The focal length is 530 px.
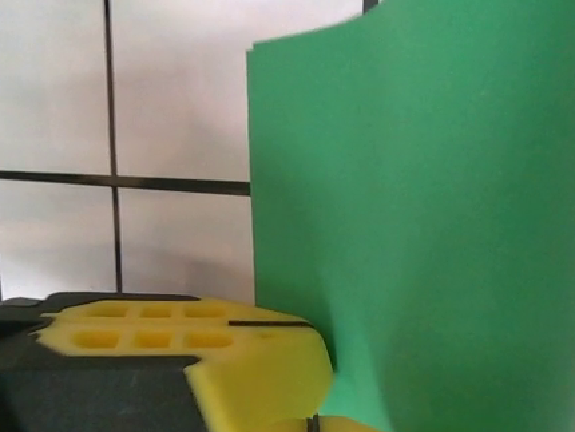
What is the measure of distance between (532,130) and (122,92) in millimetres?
132

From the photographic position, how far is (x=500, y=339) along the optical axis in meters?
0.098

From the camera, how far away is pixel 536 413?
9.7 cm

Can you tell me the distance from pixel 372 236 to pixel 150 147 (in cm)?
8.5

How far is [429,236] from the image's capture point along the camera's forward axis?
0.106 metres

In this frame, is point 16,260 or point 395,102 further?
point 16,260

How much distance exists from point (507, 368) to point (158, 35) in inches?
5.25

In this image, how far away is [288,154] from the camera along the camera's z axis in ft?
0.444

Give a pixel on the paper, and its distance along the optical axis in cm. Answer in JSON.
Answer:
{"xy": [451, 233], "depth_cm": 10.2}

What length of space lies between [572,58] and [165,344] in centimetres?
9.6

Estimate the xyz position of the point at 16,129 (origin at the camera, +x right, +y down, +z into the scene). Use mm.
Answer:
(-113, -36, 225)

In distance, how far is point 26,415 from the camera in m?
0.096

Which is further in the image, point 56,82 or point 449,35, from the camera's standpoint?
point 56,82

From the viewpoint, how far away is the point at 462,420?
0.343 feet

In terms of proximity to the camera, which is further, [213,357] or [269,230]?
[269,230]

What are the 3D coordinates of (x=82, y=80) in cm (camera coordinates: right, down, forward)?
(-7.2, -4.7, 19.1)

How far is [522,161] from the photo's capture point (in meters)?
0.093

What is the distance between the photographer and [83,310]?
0.424 ft
